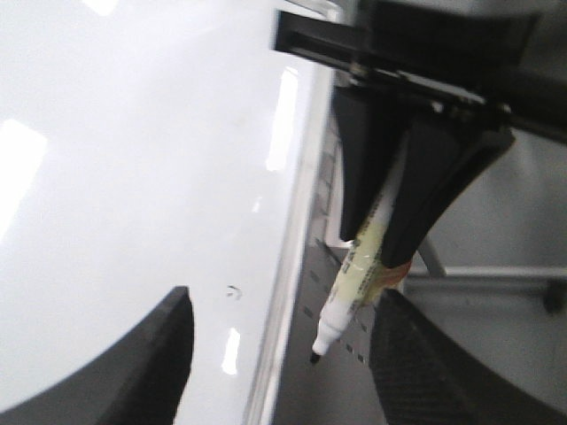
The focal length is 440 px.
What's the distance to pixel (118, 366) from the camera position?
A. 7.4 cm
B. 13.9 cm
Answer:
A
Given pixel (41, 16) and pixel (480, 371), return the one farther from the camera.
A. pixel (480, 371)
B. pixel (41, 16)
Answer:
B
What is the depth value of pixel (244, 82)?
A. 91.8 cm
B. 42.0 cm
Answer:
B
